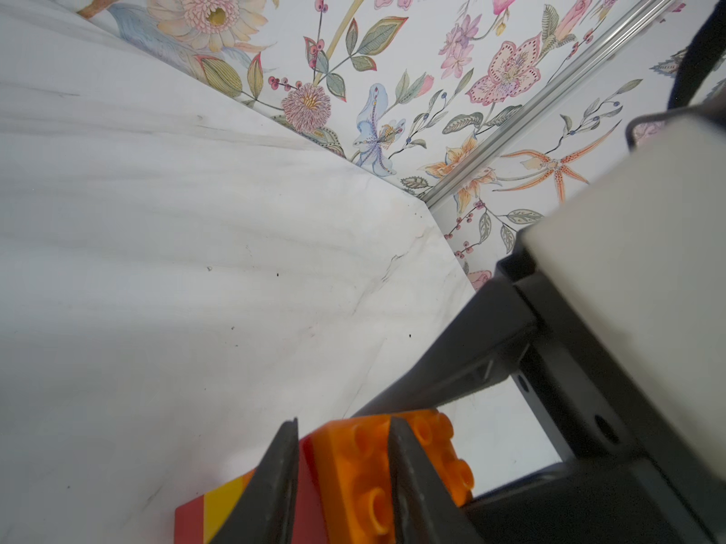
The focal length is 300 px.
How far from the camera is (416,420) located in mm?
105

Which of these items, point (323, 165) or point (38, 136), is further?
point (323, 165)

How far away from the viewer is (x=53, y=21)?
26.3 centimetres

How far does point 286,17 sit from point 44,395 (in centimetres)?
45.9

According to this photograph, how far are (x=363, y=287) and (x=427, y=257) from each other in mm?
261

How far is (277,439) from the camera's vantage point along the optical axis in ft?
0.272

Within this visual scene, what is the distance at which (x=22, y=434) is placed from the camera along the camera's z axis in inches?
5.19

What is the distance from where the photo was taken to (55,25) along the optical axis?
0.262 metres

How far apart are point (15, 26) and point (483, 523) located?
0.438 metres

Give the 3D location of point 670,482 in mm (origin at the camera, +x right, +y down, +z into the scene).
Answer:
(67, 43, 72)

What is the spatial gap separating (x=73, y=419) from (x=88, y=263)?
90 millimetres

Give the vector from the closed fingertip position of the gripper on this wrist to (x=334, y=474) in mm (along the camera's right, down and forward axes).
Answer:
(-2, 2, -14)

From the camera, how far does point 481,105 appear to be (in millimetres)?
685

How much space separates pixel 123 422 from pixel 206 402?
1.77 inches

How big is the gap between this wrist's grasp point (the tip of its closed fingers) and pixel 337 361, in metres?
0.204

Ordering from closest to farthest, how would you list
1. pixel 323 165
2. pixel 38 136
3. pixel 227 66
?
1. pixel 38 136
2. pixel 227 66
3. pixel 323 165

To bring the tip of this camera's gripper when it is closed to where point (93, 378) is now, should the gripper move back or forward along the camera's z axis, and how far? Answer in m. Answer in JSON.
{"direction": "forward", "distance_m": 0.063}

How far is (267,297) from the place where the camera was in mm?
276

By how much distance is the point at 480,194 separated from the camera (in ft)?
2.683

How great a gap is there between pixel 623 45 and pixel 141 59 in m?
0.877

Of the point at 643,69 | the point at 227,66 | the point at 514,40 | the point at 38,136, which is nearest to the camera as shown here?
the point at 38,136

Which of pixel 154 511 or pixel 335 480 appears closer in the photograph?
pixel 335 480

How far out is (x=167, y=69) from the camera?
34.3 centimetres

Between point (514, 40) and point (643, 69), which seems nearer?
point (514, 40)

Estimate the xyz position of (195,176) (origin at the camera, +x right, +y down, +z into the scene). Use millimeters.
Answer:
(-166, -89, 290)

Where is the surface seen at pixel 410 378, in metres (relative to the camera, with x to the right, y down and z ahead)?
(0.016, 0.034, 0.107)

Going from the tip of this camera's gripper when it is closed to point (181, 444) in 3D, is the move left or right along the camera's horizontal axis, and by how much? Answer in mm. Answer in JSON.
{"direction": "left", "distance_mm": 100}
